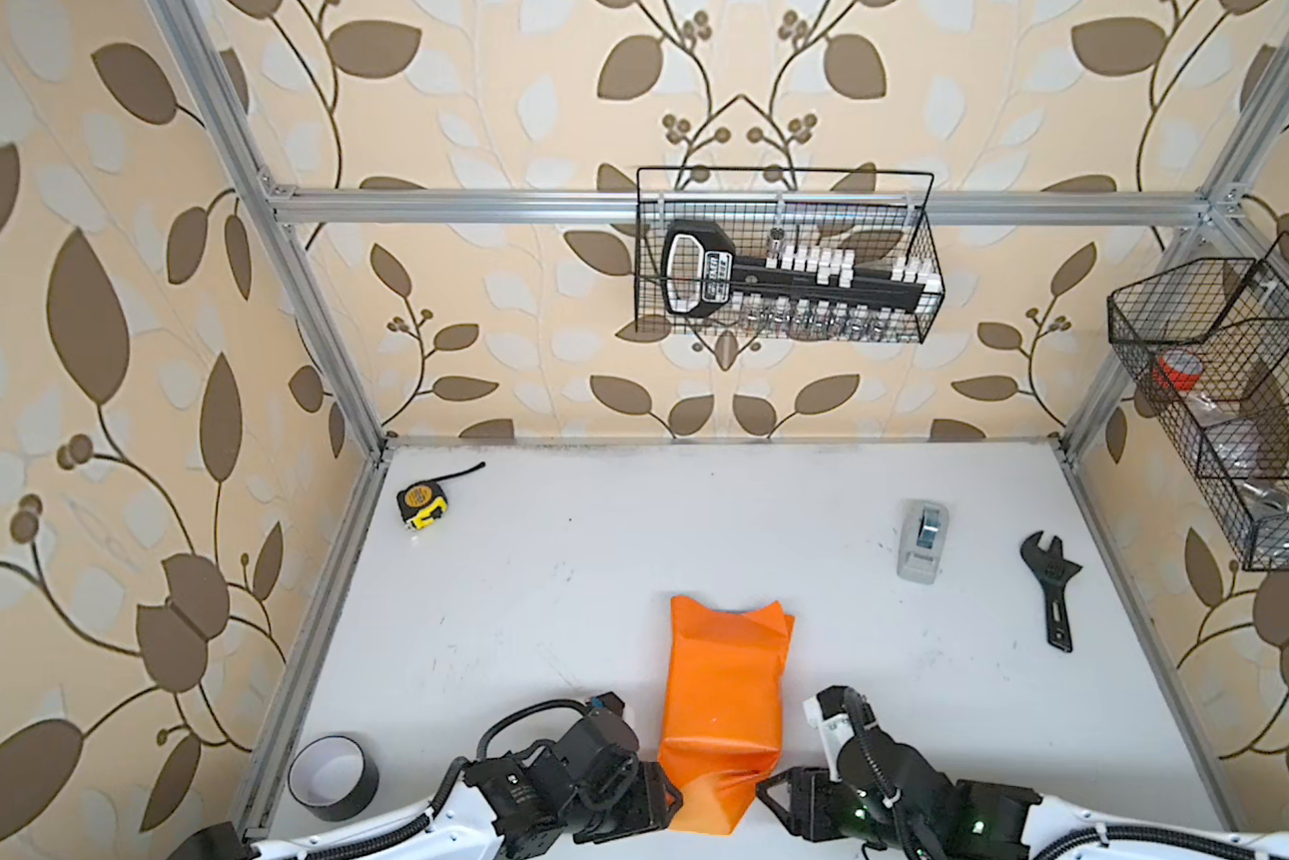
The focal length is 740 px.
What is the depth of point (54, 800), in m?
0.648
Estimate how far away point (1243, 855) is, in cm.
47.7
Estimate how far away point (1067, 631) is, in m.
0.993
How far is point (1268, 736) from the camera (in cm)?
86.5
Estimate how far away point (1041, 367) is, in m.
1.141
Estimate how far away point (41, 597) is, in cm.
63.3
